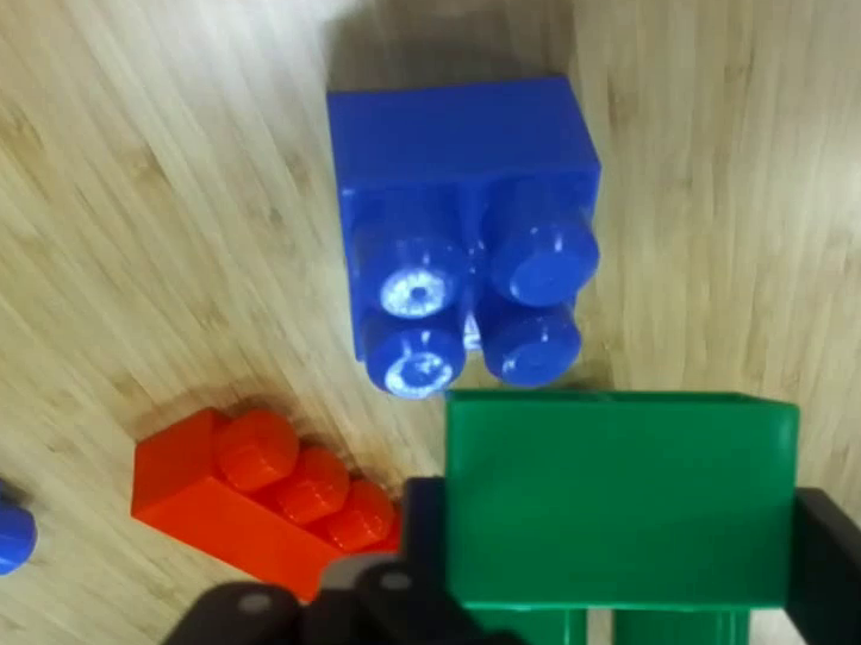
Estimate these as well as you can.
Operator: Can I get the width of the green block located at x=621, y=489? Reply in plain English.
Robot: 3.6 cm or so.
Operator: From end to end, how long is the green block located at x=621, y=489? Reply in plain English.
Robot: It measures roughly 5.9 cm.
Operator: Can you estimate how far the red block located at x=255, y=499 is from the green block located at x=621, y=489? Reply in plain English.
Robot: The distance is about 20.2 cm.
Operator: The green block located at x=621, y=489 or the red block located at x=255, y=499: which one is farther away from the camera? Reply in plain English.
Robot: The red block sits farther back.
